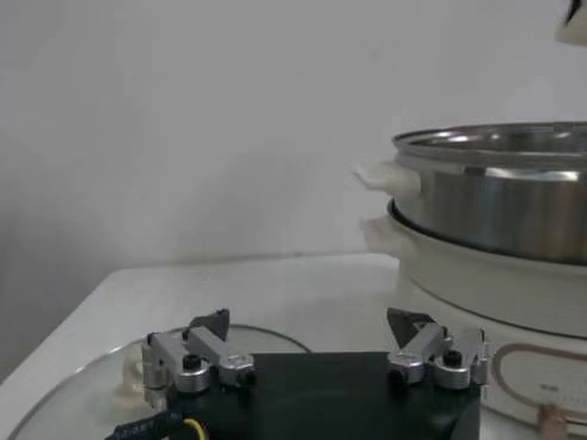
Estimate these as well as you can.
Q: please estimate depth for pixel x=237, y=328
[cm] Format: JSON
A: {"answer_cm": 47.0}
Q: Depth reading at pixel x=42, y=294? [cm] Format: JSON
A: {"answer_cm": 68.6}
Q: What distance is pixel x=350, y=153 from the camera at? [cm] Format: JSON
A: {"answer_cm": 64.6}
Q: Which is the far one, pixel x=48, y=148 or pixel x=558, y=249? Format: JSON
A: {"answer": "pixel x=48, y=148"}
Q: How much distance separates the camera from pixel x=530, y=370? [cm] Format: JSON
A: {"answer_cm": 28.2}
